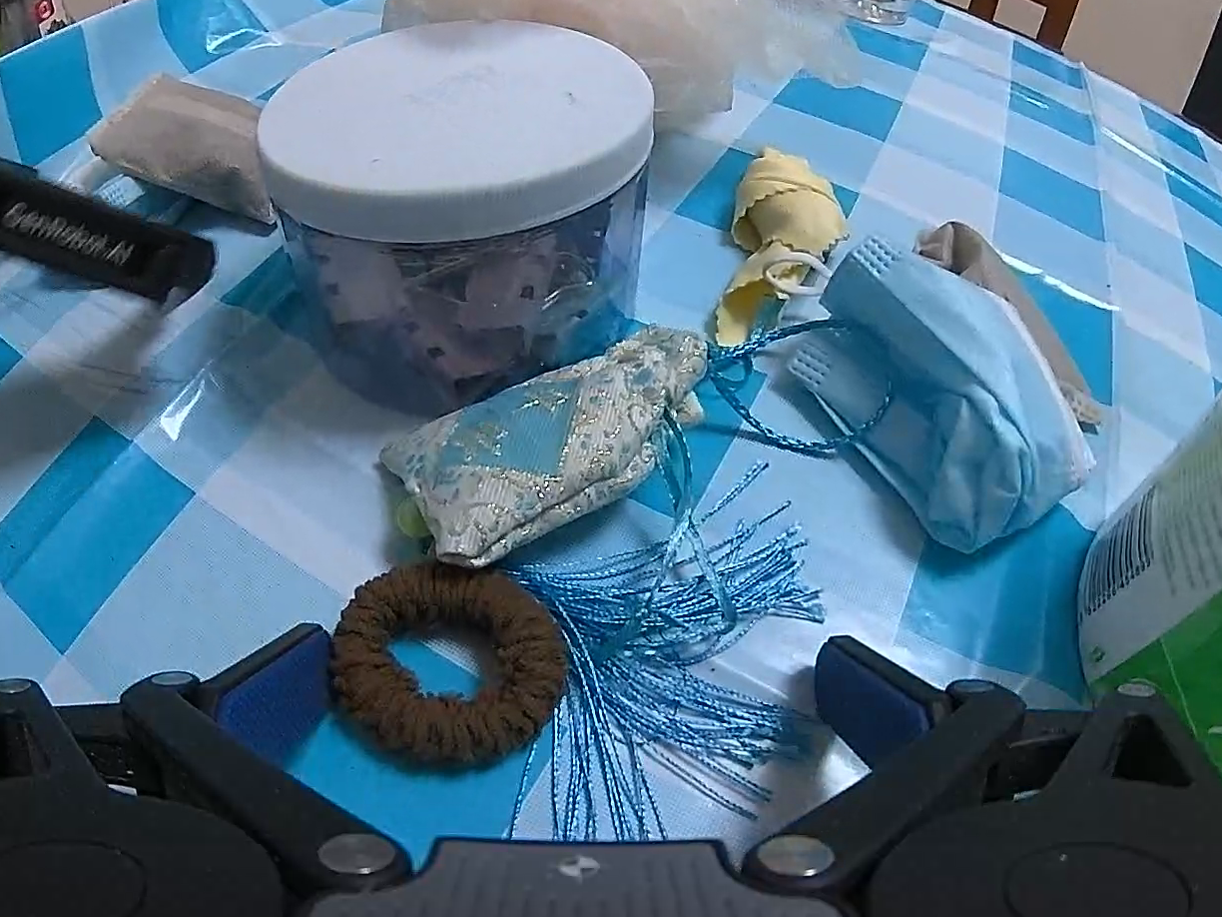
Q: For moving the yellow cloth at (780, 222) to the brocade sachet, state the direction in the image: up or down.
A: Down.
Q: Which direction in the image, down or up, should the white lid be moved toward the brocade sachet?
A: Down.
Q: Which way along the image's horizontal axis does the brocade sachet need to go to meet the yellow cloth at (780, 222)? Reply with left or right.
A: Right.
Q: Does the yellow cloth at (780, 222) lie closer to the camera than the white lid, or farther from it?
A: Farther.
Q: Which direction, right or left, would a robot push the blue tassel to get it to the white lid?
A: Left.
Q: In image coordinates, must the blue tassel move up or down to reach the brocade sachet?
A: Up.
